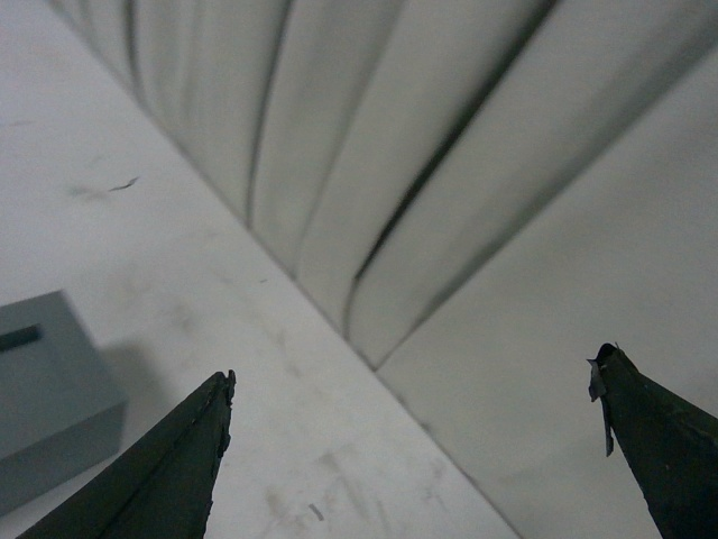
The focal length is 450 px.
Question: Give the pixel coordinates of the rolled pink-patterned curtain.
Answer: I can't tell, because I don't see any rolled pink-patterned curtain.

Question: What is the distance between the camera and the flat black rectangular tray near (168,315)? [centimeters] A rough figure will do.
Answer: The camera can't see the flat black rectangular tray from here.

